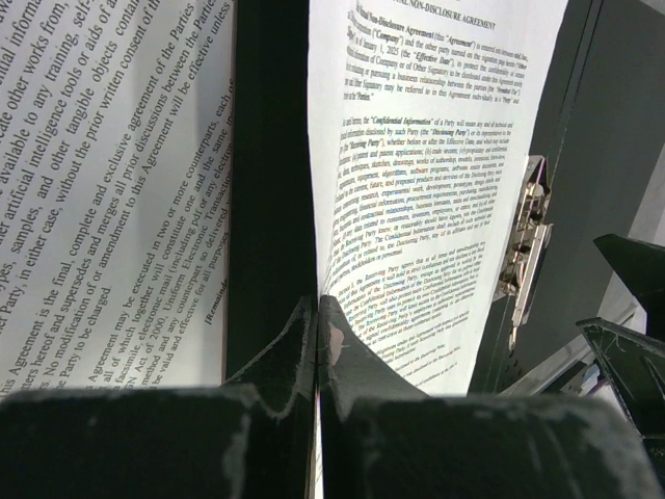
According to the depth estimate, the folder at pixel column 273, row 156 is 145 mm from the camera.
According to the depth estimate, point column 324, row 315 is 122 mm from the camera.
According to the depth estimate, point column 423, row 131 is 192 mm from the camera.
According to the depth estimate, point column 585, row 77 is 293 mm from the camera.
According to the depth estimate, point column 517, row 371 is 395 mm from the camera.
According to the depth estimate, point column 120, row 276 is 128 mm from the camera.
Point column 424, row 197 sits 210 mm from the camera.
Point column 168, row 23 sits 115 mm from the camera.
